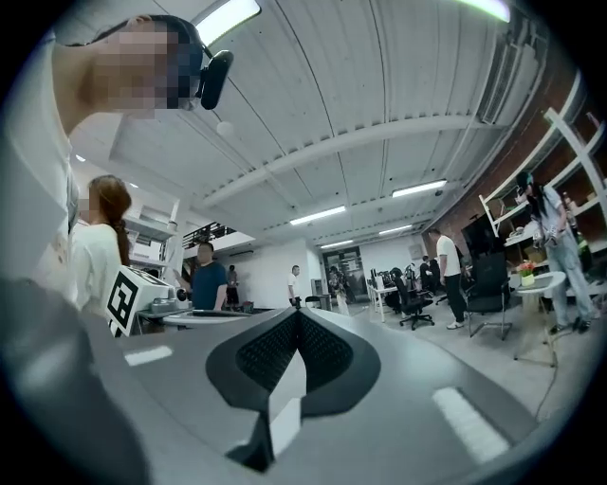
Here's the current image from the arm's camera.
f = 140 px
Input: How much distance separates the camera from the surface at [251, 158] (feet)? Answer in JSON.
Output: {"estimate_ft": 6.2}
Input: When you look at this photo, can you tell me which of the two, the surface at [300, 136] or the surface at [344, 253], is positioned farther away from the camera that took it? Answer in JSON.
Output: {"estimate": "surface at [344, 253]"}
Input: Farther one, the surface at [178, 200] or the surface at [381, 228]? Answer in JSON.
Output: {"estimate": "surface at [381, 228]"}
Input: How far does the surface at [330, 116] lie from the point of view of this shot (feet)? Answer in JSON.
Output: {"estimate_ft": 4.6}
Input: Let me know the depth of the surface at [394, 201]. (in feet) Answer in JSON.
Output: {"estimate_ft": 10.4}
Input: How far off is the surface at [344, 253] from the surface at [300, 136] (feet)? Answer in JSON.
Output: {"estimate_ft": 15.7}
